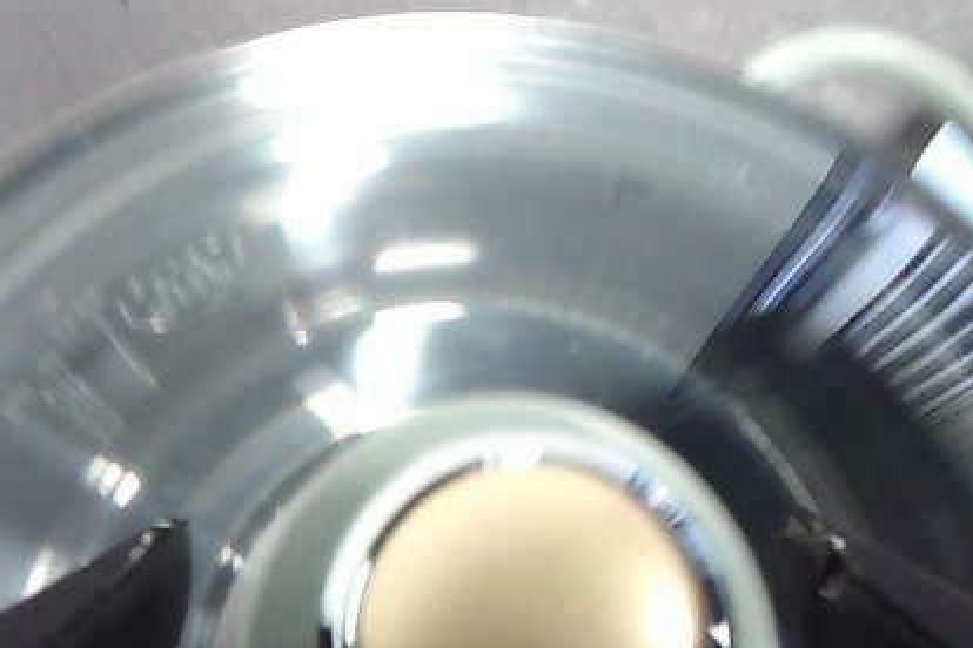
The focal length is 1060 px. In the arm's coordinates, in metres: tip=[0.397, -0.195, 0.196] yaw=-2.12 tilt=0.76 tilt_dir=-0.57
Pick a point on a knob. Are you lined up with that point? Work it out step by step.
Knob: at (529, 639)
Where the gripper would land if lowered vertically: (486, 547)
Error right in the image: about 0.003 m
Error up in the image: about -0.013 m
Image right, in the arm's axes = (cos(yaw), sin(yaw)) = (cos(-2.12), sin(-2.12)) = (-0.522, -0.853)
Image up, in the arm's axes = (-sin(yaw), cos(yaw)) = (0.853, -0.522)
Move = error right * image right + error up * image up = 0.003 * (-0.522, -0.853) + (-0.013) * (0.853, -0.522) = (-0.013, 0.004) m
Goal = tip + move = (0.397, -0.195) + (-0.013, 0.004) = (0.384, -0.191) m
Distance to move = sqrt((-0.013)^2 + 0.004^2) = 0.014 m
Lined up (within 0.02 m)? 0.014 < 0.02, so yes
